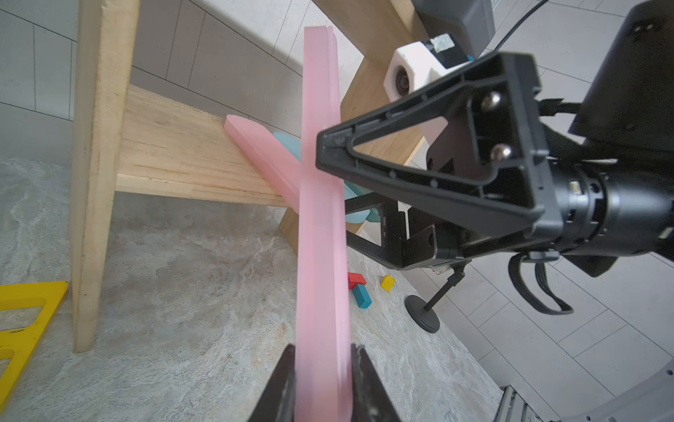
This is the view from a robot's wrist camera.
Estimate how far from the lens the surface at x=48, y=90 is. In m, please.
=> 0.368 m
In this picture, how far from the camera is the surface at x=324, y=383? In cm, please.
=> 8.3 cm
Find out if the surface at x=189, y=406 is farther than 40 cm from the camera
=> Nope
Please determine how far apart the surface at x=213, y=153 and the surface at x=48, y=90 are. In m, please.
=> 0.348 m
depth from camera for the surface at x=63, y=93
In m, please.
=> 0.377 m
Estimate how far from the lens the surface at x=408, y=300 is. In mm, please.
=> 666 mm
